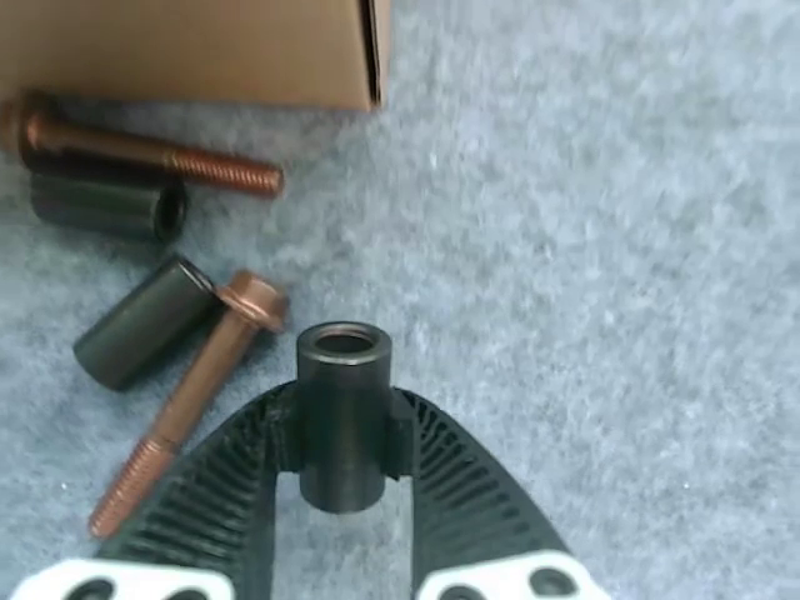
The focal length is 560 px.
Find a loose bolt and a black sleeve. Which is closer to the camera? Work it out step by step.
Loose bolt: pixel (155, 153), depth ≈ 15.0 cm
Black sleeve: pixel (340, 374), depth ≈ 10.4 cm
Comparison: 10.4 < 15.0
Answer: black sleeve
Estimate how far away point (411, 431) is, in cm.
11.0
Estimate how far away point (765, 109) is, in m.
0.15
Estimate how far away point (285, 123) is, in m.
0.16
